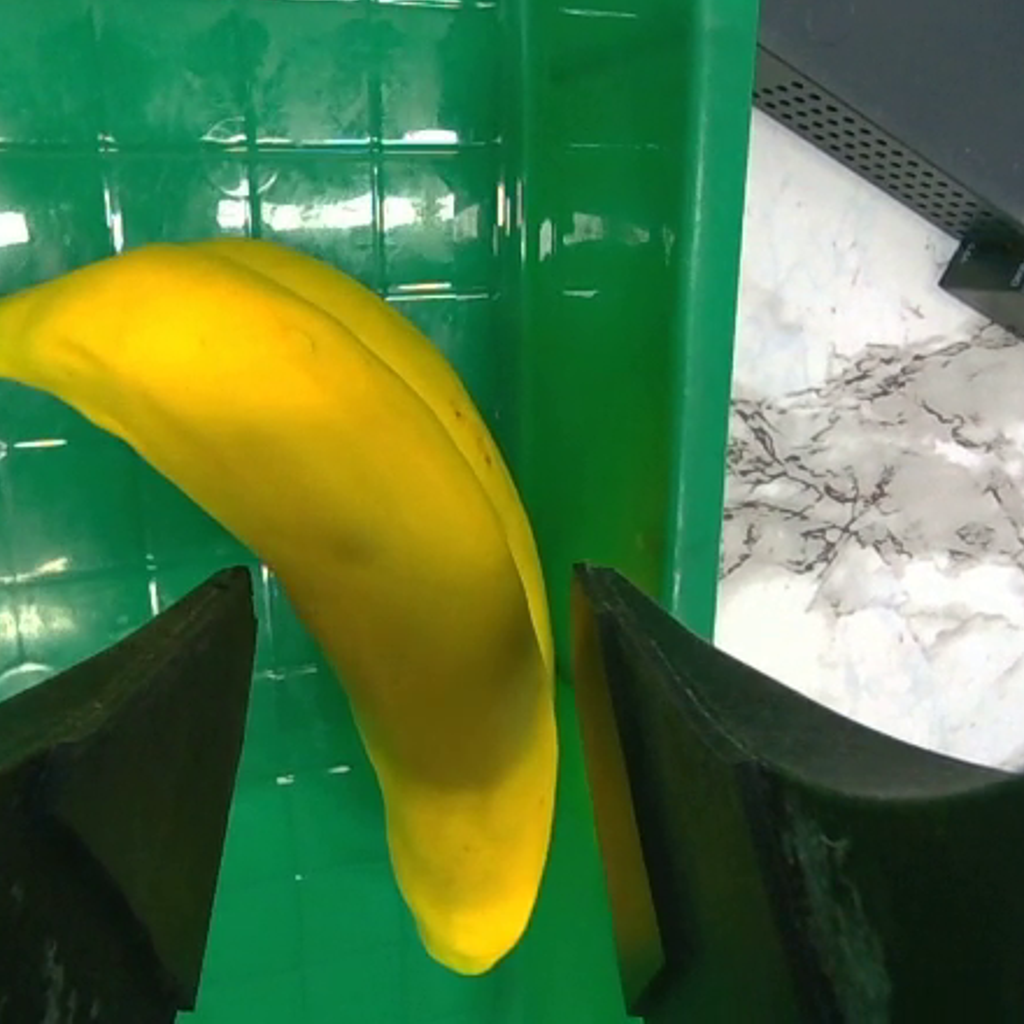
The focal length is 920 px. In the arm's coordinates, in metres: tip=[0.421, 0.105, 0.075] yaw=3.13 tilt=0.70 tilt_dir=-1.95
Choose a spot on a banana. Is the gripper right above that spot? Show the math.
Banana: at (271, 389)
Going straight down, the gripper lands at: (415, 591)
Gap right in the picture ≈ -0.022 m
Gap up in the picture ≈ 0.036 m
Picture right, in the arm's axes = (cos(yaw), sin(yaw)) = (cos(3.13), sin(3.13)) = (-1.000, 0.012)
Picture up, in the arm's axes = (-sin(yaw), cos(yaw)) = (-0.012, -1.000)
Move = gap right × picture right + gap up × picture up = -0.022 × (-1.000, 0.012) + 0.036 × (-0.012, -1.000) = (0.022, -0.036) m
Goal = tip + move = (0.421, 0.105) + (0.022, -0.036) = (0.443, 0.069) m
Distance to move = √(0.022² + (-0.036)²) = 0.042 m
Lined up (within 0.02 m)? 0.042 ≥ 0.02, so no
